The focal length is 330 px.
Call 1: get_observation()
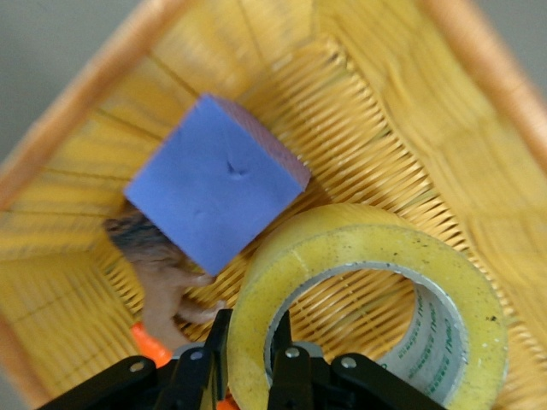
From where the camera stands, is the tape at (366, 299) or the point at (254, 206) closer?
point at (254, 206)

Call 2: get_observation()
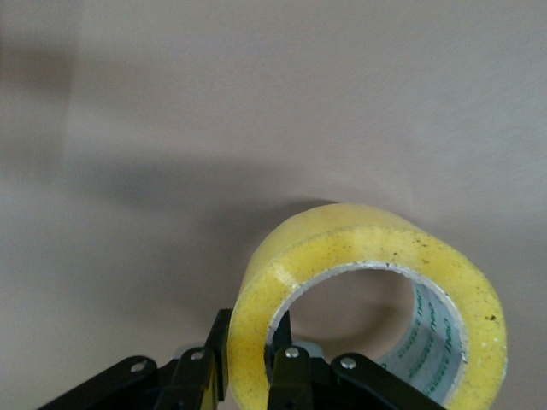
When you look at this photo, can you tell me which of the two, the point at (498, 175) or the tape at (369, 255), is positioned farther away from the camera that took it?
point at (498, 175)

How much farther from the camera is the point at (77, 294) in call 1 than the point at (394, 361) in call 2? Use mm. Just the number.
48

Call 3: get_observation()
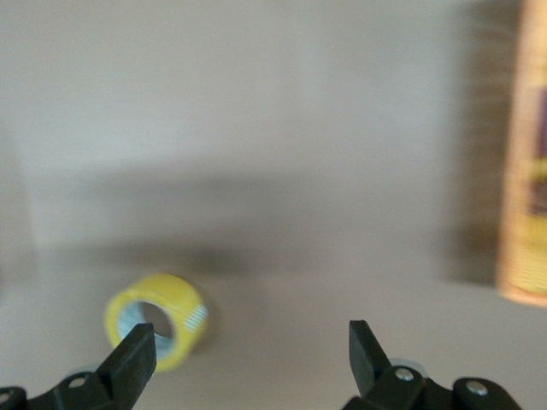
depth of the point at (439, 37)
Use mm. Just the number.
318

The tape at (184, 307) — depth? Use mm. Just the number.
359

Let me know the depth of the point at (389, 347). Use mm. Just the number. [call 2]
183

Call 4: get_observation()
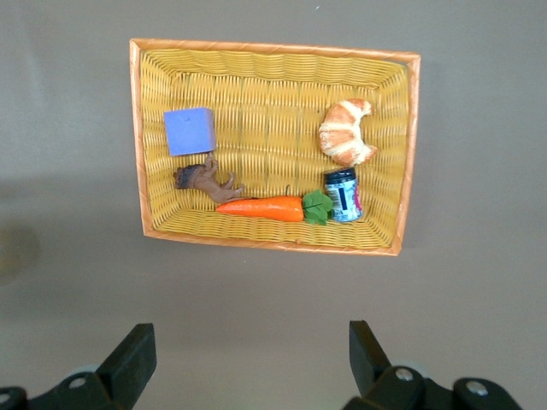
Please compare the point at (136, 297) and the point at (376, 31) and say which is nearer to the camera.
point at (376, 31)

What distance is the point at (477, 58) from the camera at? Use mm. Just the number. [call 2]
159

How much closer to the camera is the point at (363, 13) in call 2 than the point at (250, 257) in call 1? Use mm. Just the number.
48

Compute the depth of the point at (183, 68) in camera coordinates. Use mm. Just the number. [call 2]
180

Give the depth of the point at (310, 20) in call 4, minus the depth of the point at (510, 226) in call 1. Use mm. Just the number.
340

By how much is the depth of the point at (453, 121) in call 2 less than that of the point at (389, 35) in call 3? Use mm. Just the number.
168

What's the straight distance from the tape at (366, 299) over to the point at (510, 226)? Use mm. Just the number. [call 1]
89

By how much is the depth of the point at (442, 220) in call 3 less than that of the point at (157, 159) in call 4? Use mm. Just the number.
162

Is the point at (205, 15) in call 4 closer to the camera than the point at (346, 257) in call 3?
No.

